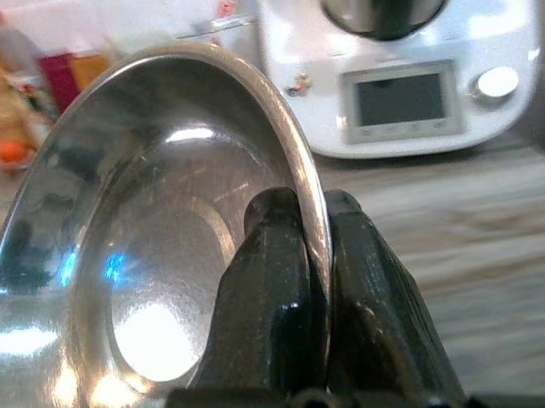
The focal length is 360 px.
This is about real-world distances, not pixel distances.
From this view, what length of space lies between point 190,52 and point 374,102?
30.6 cm

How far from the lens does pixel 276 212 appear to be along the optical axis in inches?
3.15

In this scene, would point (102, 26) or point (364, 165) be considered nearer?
point (364, 165)

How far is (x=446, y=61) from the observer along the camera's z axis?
37.1cm

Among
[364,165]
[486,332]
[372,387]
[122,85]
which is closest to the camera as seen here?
[372,387]

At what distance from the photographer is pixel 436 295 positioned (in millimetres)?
224

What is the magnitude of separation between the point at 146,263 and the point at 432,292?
0.565 feet

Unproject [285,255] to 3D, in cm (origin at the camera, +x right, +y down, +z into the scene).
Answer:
(0.2, 0.9, 6.7)

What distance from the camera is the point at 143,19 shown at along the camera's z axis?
61.6cm

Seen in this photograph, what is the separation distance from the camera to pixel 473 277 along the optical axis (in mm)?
232

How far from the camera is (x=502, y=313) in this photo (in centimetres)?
20.5

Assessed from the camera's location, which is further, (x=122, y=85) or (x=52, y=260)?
(x=52, y=260)

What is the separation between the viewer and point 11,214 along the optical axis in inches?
6.33

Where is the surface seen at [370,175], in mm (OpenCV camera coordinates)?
(103, -30, 376)

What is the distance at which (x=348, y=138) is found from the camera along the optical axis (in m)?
0.377

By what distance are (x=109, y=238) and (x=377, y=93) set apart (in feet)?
1.018

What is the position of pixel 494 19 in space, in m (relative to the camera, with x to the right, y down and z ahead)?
(0.230, -0.192, 0.369)

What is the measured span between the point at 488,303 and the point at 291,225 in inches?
7.56

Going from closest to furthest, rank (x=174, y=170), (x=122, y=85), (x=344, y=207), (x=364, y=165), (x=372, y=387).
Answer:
(x=372, y=387) < (x=344, y=207) < (x=122, y=85) < (x=174, y=170) < (x=364, y=165)

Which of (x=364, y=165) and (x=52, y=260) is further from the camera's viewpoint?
(x=364, y=165)

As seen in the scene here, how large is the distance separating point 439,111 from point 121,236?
0.327m

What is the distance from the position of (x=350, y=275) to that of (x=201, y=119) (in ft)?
0.336

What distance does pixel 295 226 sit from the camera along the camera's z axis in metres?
0.076
